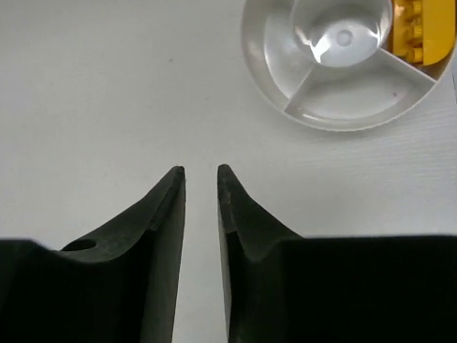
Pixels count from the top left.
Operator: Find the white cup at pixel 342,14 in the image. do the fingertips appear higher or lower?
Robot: Lower.
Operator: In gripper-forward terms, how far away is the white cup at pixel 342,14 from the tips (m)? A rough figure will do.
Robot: About 0.19 meters.
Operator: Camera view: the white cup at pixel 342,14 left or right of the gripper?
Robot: Right.
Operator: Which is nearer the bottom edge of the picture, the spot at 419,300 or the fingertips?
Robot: The spot at 419,300.
